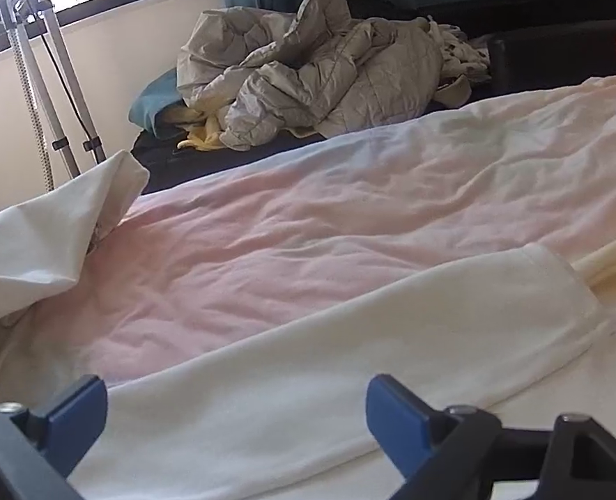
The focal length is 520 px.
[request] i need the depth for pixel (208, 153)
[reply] I'd estimate 1159 mm.
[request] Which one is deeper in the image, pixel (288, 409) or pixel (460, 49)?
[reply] I'd go with pixel (460, 49).
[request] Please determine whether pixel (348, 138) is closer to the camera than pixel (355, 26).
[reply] yes
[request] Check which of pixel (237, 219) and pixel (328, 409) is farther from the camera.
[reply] Pixel (237, 219), it's more distant.
